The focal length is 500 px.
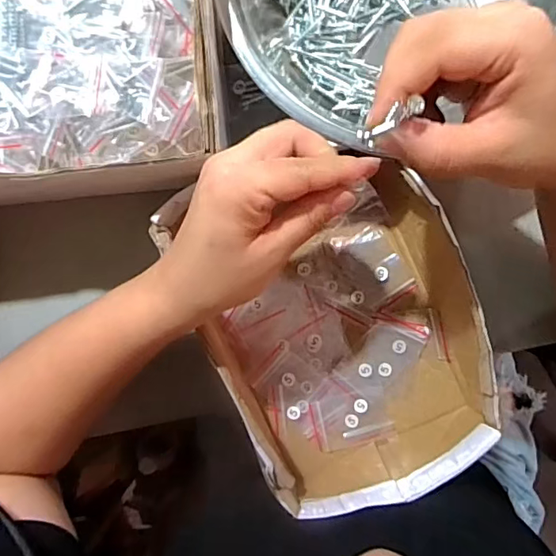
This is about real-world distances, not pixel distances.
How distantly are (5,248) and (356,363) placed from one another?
0.934 ft

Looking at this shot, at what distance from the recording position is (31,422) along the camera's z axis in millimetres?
302

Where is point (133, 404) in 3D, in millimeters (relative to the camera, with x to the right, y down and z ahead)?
(-115, 101, 402)

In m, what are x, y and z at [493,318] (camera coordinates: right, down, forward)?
(0.170, 0.032, 0.397)

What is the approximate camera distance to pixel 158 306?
276 millimetres

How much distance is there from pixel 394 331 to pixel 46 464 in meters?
0.258

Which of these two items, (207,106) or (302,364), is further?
(302,364)

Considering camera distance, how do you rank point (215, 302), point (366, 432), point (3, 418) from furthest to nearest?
point (366, 432)
point (3, 418)
point (215, 302)

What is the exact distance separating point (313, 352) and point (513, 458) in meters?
0.337

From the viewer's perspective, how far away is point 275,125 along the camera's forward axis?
0.269 metres

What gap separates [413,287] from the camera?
37.8cm

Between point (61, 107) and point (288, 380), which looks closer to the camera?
point (61, 107)

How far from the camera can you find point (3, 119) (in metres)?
0.338

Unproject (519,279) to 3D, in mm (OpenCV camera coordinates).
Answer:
(183, 2, 384)

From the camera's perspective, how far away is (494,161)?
224 millimetres

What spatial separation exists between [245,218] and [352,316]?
0.528 ft

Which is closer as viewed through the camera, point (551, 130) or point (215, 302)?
point (551, 130)

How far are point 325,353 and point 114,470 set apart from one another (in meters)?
0.557

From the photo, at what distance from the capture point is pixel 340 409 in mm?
383

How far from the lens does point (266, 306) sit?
38.0 cm

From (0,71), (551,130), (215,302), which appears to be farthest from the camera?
(0,71)

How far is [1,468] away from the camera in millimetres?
306

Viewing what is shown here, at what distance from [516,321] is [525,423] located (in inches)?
10.23
